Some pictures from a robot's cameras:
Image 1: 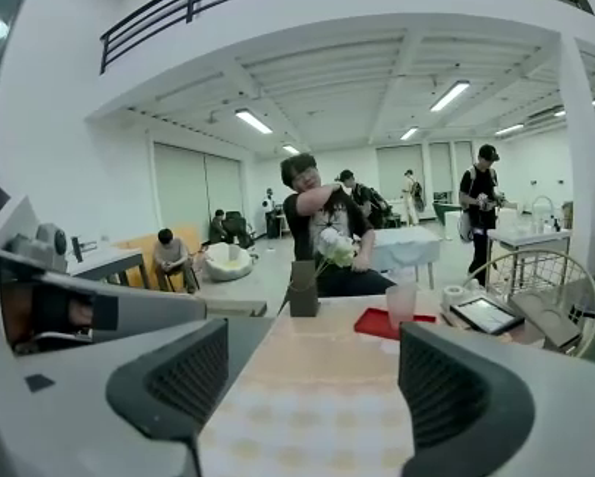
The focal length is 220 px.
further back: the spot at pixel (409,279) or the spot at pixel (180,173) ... the spot at pixel (180,173)
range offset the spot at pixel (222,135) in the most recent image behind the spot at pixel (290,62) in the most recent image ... 2.10 m
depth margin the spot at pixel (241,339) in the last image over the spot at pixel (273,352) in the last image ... 1.13 m
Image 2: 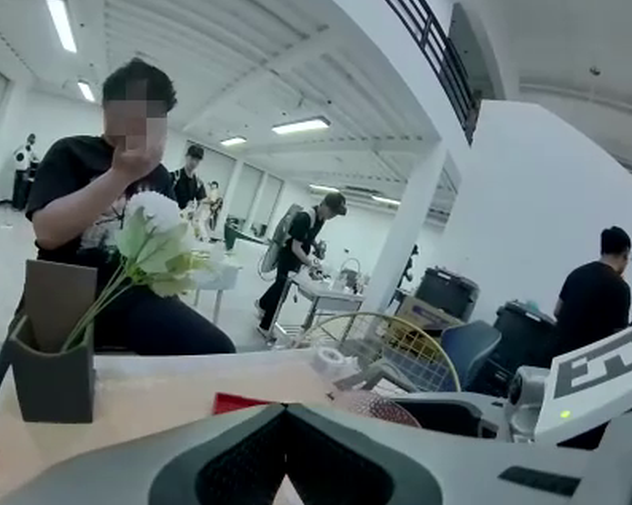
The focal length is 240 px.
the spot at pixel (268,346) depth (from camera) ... 2.01 m
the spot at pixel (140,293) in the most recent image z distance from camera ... 0.57 m
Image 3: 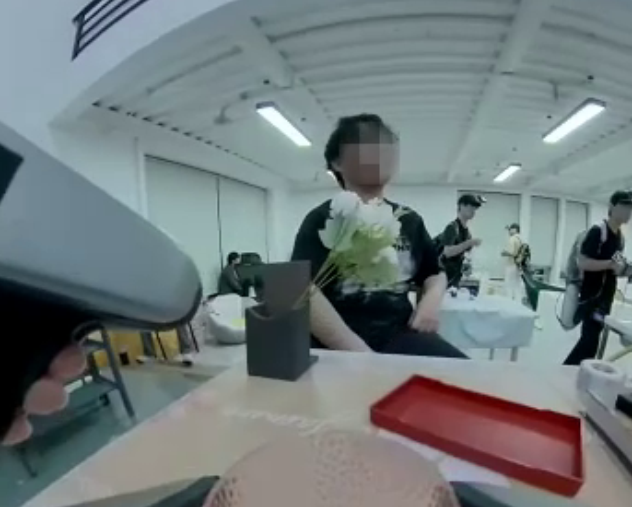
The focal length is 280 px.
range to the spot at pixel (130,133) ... 2.87 m
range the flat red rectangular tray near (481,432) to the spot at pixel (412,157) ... 4.70 m
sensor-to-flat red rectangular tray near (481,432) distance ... 0.19 m
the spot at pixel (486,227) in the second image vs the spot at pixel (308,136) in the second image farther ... the spot at pixel (308,136) in the second image
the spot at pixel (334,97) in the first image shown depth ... 2.85 m
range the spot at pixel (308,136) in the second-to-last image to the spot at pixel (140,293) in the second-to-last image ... 3.91 m
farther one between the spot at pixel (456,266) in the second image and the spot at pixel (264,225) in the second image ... the spot at pixel (264,225) in the second image
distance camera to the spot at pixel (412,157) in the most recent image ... 4.36 m
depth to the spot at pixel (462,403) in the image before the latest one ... 0.14 m
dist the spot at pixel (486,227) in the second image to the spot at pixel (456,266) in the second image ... 0.56 m
